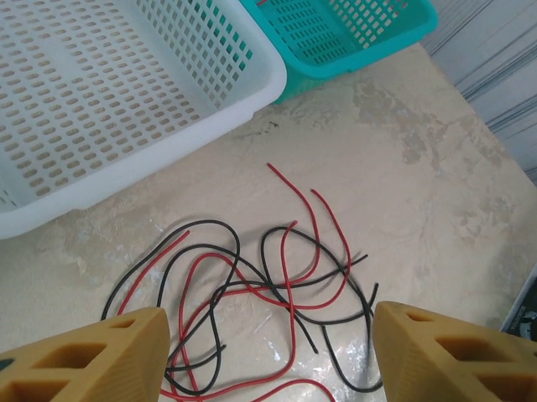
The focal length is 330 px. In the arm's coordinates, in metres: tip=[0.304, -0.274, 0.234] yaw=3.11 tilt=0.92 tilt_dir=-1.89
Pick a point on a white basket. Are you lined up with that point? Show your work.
White basket: at (116, 87)
Going straight down, the gripper lands at: (176, 331)
Gap right in the picture: about -0.089 m
Gap up in the picture: about 0.227 m
Picture right, in the arm's axes = (cos(yaw), sin(yaw)) = (cos(3.11), sin(3.11)) = (-1.000, 0.032)
Picture up, in the arm's axes = (-sin(yaw), cos(yaw)) = (-0.032, -1.000)
Move = gap right * picture right + gap up * picture up = -0.089 * (-1.000, 0.032) + 0.227 * (-0.032, -1.000) = (0.082, -0.230) m
Target = tip + move = (0.304, -0.274) + (0.082, -0.230) = (0.386, -0.504) m
Length of the move = sqrt(0.082^2 + (-0.230)^2) = 0.244 m
Lined up (within 0.02 m)? 0.244 >= 0.02, so no
